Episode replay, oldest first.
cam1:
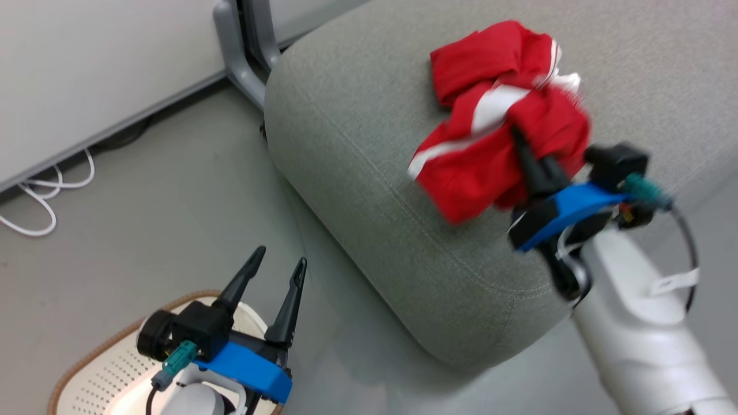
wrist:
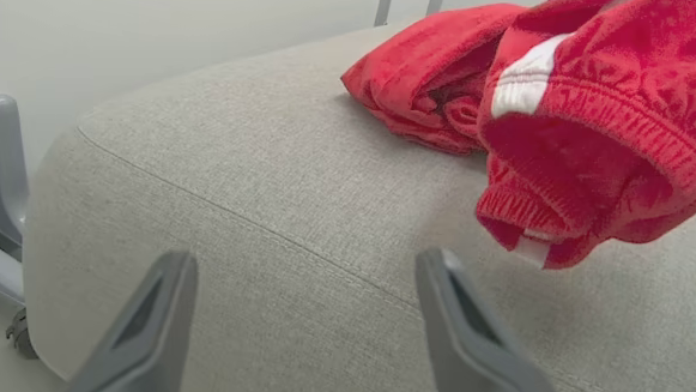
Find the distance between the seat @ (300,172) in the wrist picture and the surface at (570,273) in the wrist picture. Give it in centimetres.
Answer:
~18.0 cm
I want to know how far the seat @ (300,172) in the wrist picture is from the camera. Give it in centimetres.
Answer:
~39.5 cm
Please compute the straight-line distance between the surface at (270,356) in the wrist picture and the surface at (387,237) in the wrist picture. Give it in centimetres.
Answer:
~10.2 cm
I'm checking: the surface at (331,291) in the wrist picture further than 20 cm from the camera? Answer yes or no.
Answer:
yes
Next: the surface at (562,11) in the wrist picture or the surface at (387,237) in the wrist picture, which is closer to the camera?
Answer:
the surface at (562,11) in the wrist picture
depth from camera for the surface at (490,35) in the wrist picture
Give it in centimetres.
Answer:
~39.3 cm
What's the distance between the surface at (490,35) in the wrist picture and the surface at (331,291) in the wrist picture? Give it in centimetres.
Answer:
~19.9 cm
